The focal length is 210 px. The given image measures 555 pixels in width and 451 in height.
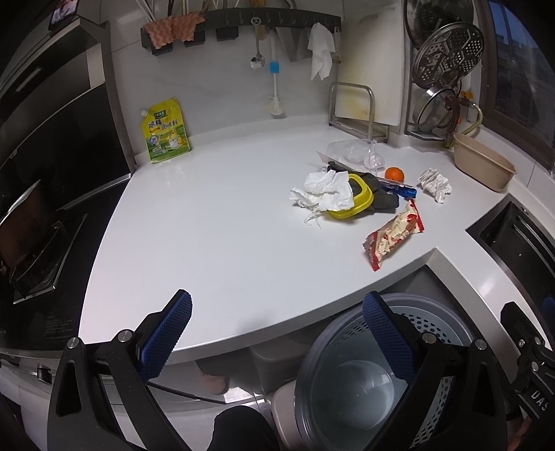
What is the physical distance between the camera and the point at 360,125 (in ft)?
1.897

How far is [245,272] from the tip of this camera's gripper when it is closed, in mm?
106

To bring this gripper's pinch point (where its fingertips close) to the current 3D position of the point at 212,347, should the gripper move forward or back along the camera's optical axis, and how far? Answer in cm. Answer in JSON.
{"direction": "forward", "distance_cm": 4.4}

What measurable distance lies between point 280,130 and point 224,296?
60.5cm

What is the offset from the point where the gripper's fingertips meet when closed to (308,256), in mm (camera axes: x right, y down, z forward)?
(35, -7, 111)

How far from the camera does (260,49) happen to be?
0.459 m

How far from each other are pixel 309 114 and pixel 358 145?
1.183 feet

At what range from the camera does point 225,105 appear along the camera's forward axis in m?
0.550

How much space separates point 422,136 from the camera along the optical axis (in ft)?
1.525

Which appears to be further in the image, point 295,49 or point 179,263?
point 295,49

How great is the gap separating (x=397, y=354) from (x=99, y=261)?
378mm

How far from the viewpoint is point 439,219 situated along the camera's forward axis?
0.905 ft

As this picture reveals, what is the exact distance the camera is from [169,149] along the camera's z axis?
0.535m

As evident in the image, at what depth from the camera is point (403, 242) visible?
24.7 cm

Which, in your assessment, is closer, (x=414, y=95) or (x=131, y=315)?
(x=131, y=315)

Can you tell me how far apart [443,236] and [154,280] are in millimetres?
402

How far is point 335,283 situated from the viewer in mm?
211

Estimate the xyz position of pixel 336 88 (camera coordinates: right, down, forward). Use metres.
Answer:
(0.197, -0.484, 0.577)

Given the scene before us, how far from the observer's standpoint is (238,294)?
0.209 meters

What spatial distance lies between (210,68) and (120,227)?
0.495 metres

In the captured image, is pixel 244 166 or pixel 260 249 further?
pixel 244 166

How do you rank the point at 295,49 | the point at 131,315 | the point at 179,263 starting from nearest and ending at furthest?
1. the point at 131,315
2. the point at 179,263
3. the point at 295,49

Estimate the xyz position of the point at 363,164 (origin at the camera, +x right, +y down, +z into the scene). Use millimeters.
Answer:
(185, -145, 415)

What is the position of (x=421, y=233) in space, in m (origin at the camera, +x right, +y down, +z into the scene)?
(0.207, 0.001, 0.257)

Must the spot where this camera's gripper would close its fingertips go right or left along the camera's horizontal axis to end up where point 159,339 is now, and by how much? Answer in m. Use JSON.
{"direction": "left", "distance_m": 0.048}

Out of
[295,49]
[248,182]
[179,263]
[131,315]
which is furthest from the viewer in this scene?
[295,49]

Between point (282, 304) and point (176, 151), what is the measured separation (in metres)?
0.556
